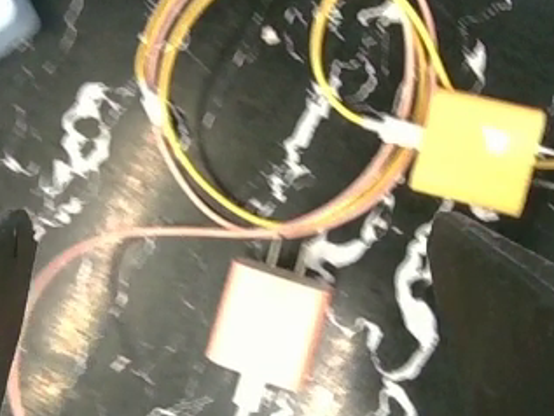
### How far is the orange plug at <268, 327> from me, looking through this camera? [mm]
284

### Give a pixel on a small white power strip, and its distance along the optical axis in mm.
No small white power strip in this image.

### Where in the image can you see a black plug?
Not in the image.

### what depth is the spot at <516, 41> at
[mm]
290

### Along the viewing direction, how far away is the spot at <457, 100>? [mm]
267

